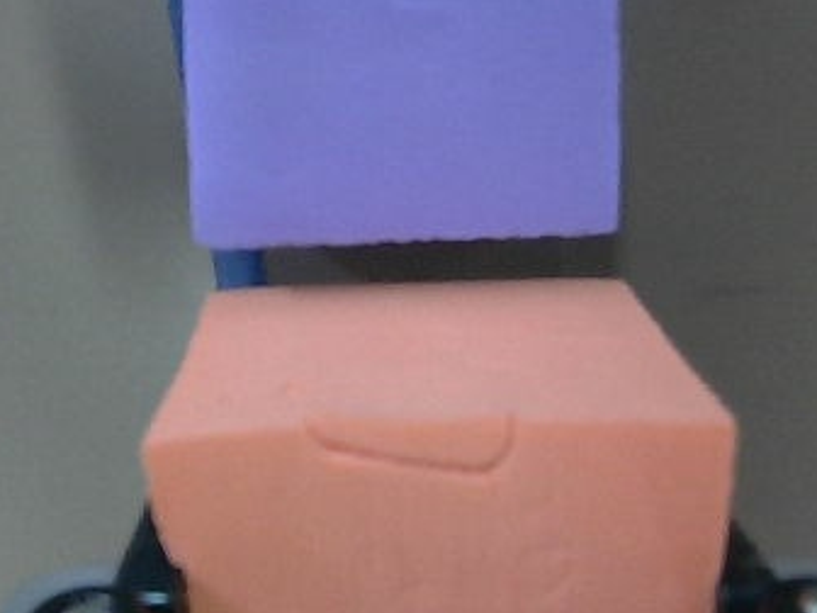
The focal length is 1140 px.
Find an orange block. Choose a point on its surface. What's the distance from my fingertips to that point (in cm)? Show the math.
Where the fingertips would meet: pixel (428, 496), depth ≈ 15.9 cm
Orange block: pixel (441, 502), depth ≈ 10.7 cm
Forward = object depth - fingertip depth = 10.7 - 15.9 = -5.2 cm
Right of the fingertips ≈ -0.3 cm
Down from the fingertips ≈ -1.2 cm
Straight-line distance = √(forward² + right² + down²) = √((-5.2)² + (-0.3)² + (-1.2)²) = 5.3 cm
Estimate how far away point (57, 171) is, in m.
0.222
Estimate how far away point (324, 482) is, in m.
0.108
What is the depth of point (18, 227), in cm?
22.5
